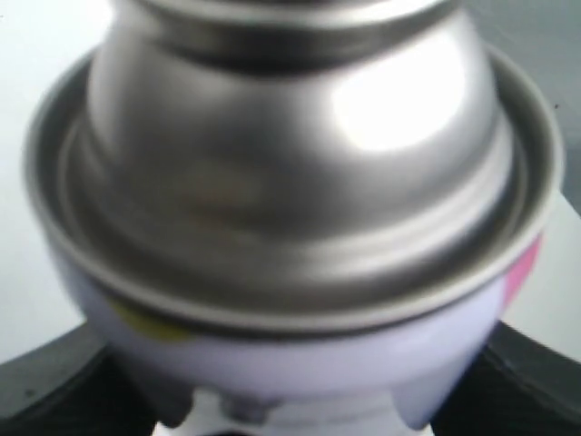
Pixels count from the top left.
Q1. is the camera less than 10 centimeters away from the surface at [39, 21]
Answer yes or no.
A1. No

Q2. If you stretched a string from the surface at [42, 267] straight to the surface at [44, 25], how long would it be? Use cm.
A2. 17.2 centimeters

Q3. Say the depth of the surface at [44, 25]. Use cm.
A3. 32.2 centimeters

